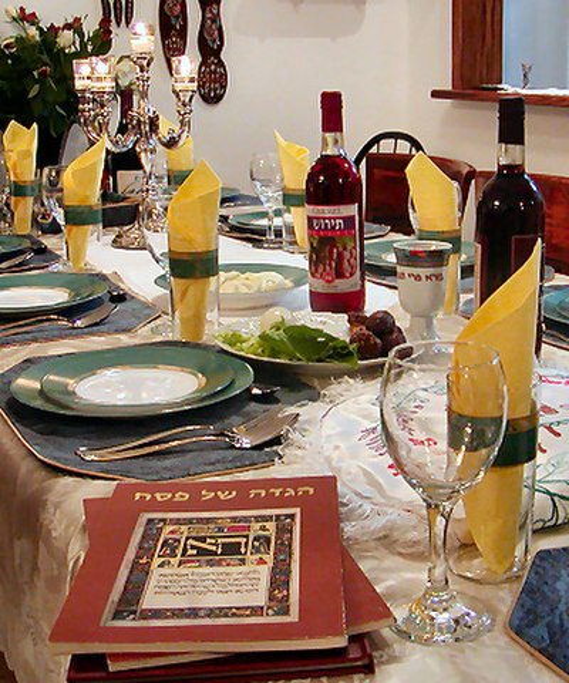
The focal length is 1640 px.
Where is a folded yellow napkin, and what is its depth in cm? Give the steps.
Location: (518, 367)
Opposite edges: (492, 569), (538, 242)
Apparent size = √((538 − 492)² + (569 − 242)²) = 330 px
True size ≈ 23.7 cm
Distance from the camera = focal length × true size / apparent size = 1640 × 23.7 / 330 = 117.8 cm
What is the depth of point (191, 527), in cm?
120.1
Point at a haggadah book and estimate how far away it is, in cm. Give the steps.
Location: (209, 571)
Opposite edges: (70, 591), (340, 548)
Apparent size = √((340 − 70)² + (591 − 548)²) = 273 px
True size ≈ 18.9 cm
Distance from the camera = focal length × true size / apparent size = 1640 × 18.9 / 273 = 113.5 cm
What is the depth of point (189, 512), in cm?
122.4
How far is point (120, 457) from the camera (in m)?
1.415
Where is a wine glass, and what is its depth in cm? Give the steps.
Location: (443, 461)
Opposite edges: (440, 643), (443, 342)
Apparent size = √((443 − 440)² + (643 − 342)²) = 301 px
True size ≈ 20.3 cm
Distance from the camera = focal length × true size / apparent size = 1640 × 20.3 / 301 = 110.6 cm
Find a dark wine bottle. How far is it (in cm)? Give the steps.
Location: (507, 208)
Opposite edges: (515, 97), (538, 353)
Apparent size = √((538 − 515)² + (353 − 97)²) = 257 px
True size ≈ 25.3 cm
Distance from the camera = focal length × true size / apparent size = 1640 × 25.3 / 257 = 161.4 cm
